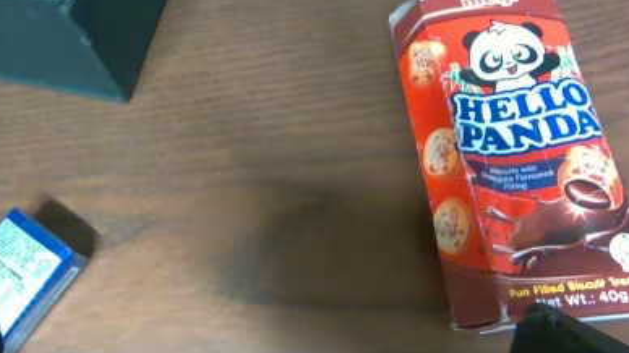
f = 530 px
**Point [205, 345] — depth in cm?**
About 22.7 centimetres

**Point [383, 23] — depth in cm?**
About 28.3 centimetres

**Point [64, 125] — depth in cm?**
About 26.1 centimetres

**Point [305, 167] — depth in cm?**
About 25.5 centimetres

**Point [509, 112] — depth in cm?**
About 21.8 centimetres

